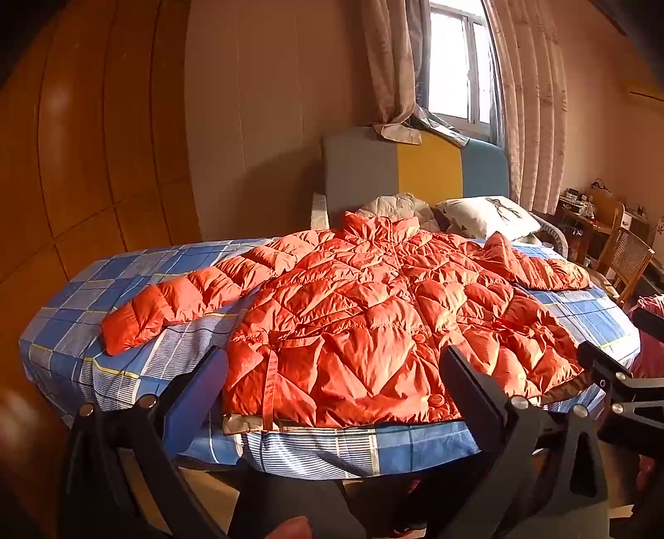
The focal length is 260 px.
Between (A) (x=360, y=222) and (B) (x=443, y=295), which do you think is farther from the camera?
(A) (x=360, y=222)

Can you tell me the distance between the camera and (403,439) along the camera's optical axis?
0.231 m

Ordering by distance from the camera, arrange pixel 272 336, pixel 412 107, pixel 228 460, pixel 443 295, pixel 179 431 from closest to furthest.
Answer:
pixel 179 431
pixel 228 460
pixel 272 336
pixel 443 295
pixel 412 107

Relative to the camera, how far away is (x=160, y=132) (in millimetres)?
1062

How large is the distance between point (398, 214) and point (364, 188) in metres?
0.254

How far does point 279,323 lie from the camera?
35.8 cm

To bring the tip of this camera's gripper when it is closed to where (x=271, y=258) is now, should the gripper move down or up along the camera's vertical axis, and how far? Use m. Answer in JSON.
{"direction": "up", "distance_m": 0.074}

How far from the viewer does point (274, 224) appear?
1656 millimetres

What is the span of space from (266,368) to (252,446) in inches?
3.78

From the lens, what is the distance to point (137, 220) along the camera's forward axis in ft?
3.291

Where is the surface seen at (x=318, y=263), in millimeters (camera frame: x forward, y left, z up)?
(505, 27, 27)

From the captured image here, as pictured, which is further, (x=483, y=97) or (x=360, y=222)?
(x=483, y=97)

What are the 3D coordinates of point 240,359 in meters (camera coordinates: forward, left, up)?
(0.283, 0.109, -0.097)

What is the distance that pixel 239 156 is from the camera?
1.441m

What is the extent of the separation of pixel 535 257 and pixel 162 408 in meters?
0.810

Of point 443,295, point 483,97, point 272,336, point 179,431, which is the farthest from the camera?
point 483,97

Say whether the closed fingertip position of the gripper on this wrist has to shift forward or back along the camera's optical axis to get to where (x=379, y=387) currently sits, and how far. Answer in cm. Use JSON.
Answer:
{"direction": "forward", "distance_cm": 12.1}

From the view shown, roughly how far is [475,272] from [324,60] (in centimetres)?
147.6

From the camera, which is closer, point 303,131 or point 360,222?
point 360,222

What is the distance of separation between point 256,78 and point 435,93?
3.748 ft

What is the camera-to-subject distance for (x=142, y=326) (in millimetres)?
332

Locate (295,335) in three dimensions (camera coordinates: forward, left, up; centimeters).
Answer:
(33.8, 4.9, -7.7)

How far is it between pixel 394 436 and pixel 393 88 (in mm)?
1458

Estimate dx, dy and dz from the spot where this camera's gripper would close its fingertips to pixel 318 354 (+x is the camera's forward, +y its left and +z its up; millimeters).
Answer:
(156, 15, -53)

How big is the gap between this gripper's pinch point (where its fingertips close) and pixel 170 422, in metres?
0.088

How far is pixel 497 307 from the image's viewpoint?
1.198 ft

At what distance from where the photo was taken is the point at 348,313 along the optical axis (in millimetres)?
359
